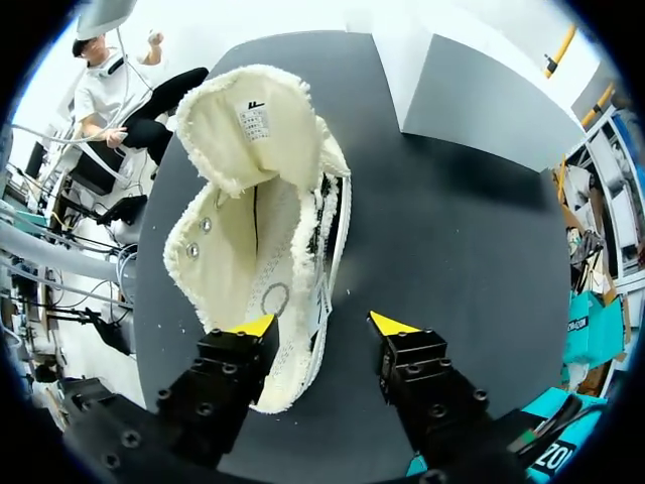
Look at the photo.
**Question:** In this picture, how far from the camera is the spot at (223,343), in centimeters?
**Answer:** 7.4 cm.

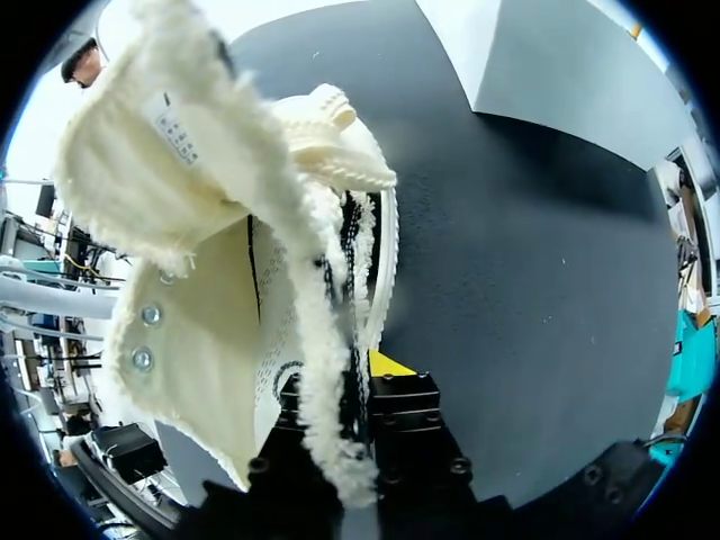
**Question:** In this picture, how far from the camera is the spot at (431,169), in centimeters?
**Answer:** 14.4 cm.

